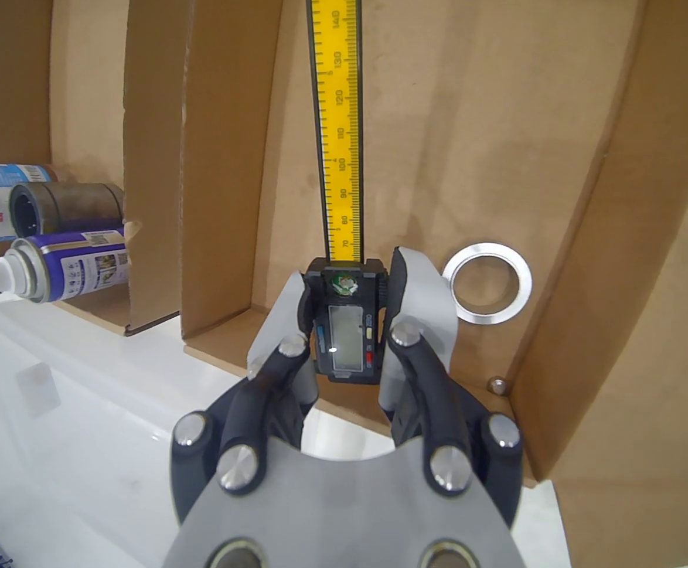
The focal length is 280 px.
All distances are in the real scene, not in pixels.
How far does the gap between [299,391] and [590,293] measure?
14.0cm

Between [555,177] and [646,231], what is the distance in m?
0.058

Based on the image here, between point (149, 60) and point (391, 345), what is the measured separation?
20.3 centimetres

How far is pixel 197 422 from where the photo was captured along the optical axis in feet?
0.231

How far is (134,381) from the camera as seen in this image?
1.022 feet

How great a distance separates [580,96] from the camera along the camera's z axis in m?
0.131

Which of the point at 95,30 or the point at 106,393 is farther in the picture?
the point at 106,393

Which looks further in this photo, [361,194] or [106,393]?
[106,393]

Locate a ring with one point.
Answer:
(491, 284)

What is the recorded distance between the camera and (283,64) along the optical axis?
0.174 metres

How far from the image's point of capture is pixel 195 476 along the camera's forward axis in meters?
0.062

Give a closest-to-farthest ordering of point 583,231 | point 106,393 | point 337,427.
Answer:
point 583,231 < point 337,427 < point 106,393

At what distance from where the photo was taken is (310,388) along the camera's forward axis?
0.091 meters

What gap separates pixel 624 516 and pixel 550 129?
201 mm

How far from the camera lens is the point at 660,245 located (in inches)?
3.64

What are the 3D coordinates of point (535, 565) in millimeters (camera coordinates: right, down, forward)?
(163, 241, 215)

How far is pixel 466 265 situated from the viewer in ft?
0.563

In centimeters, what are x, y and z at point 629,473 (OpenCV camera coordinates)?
(13.5, 9.0, 11.7)
